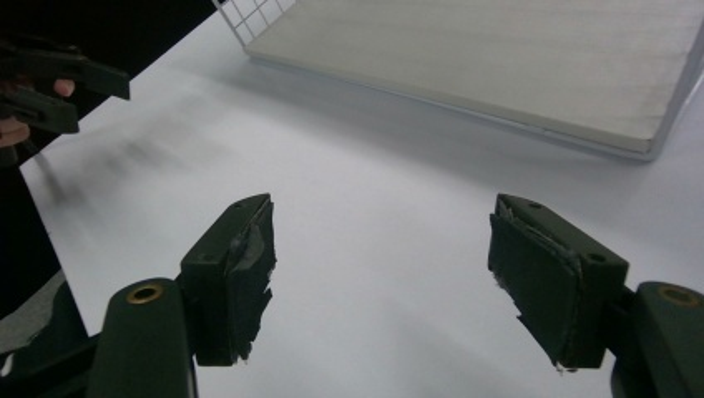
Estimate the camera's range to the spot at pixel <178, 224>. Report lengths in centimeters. 29.8cm
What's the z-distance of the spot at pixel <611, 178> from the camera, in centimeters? 19.6cm
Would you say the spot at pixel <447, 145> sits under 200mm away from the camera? nope
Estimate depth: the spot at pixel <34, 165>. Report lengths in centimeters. 45.4cm
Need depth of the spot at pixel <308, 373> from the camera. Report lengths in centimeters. 19.3cm
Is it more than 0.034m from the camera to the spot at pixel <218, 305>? yep
